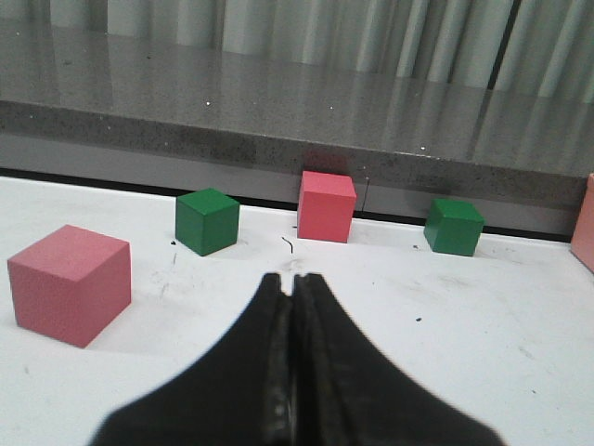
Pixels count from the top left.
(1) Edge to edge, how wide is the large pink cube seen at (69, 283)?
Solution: 95 millimeters
